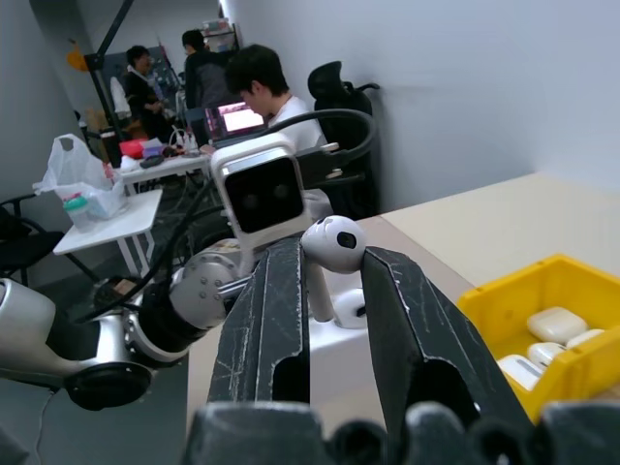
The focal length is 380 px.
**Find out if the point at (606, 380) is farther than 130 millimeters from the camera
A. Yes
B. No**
A

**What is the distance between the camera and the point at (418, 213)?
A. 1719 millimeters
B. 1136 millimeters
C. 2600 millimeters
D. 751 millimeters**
D

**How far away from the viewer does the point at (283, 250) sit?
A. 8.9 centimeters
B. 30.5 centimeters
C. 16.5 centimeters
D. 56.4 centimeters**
A

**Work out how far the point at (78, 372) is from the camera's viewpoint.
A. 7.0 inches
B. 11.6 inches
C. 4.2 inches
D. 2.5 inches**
B

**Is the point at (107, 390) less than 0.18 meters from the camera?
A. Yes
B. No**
B

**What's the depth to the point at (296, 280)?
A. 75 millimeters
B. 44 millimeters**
A

